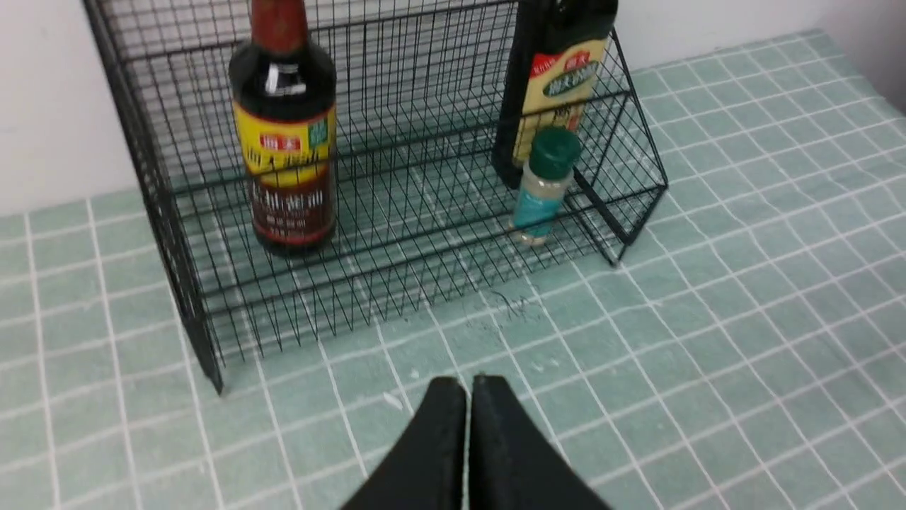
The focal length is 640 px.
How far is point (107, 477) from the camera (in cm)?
42.8
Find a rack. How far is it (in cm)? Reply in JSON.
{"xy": [422, 248], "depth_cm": 58.1}
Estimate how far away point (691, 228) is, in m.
0.66
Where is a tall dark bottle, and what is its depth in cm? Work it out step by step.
Position in the image: (281, 68)
Endpoints: (237, 132), (335, 119)
Size in pixels = √((335 - 237)² + (132 - 119)²) = 99 px
Actual size ≈ 6.2 cm
Distance = focal length · actual size / size in pixels = 640 · 6.2 / 99 = 40.1 cm
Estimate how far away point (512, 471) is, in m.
0.08
